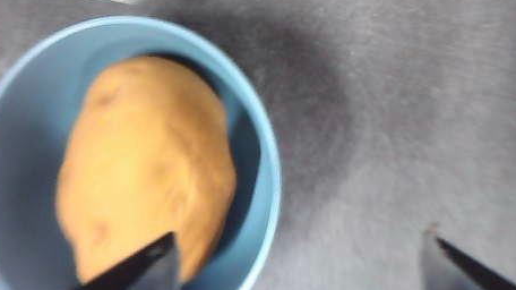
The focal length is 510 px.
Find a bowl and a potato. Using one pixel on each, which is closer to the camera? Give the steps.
Bowl: pixel (22, 247), depth ~ 20.6 cm
Potato: pixel (147, 170), depth ~ 18.0 cm
Comparison: 18.0 < 20.6
Closer: potato
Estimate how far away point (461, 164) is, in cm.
21.4
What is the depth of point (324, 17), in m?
0.227
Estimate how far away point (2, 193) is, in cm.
20.6
